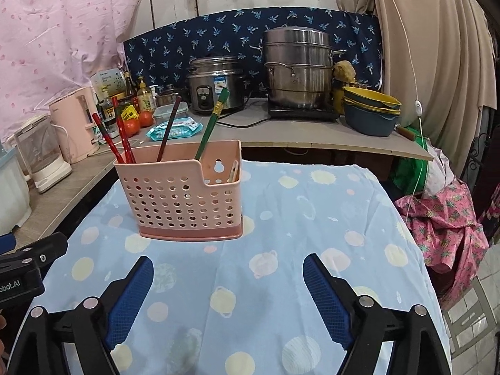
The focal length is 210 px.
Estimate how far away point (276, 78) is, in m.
0.692
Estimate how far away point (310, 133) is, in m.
0.643
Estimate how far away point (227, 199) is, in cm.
31.1
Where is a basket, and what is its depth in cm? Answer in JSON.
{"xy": [180, 198], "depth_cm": 30.2}
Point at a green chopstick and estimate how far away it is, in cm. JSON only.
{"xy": [224, 95], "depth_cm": 26.1}
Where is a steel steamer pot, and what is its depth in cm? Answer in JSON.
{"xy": [297, 55], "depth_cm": 59.6}
